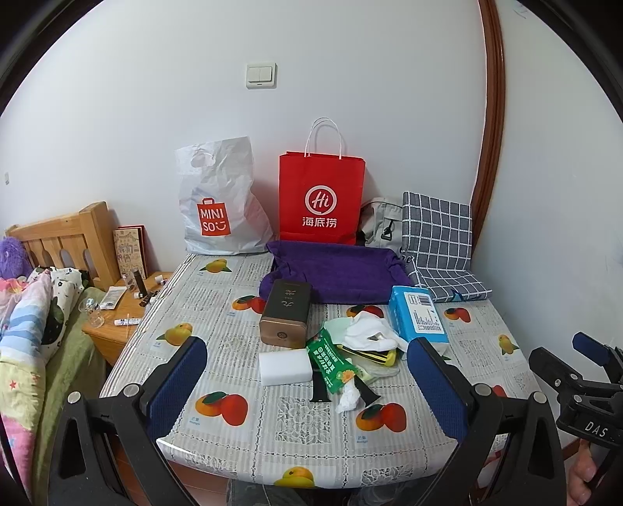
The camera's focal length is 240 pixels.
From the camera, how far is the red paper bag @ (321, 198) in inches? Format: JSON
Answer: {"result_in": 24.8}
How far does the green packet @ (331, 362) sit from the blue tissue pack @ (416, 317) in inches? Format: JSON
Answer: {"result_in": 7.4}
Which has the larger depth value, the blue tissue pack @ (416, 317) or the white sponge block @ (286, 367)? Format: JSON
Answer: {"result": "blue tissue pack"}
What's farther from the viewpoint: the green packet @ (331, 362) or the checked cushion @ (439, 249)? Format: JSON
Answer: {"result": "checked cushion"}
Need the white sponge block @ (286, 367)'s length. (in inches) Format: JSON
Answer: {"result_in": 3.2}
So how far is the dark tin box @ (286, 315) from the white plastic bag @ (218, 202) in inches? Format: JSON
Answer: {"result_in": 13.1}
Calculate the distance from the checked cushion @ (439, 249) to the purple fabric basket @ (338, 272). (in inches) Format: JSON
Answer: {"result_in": 12.5}
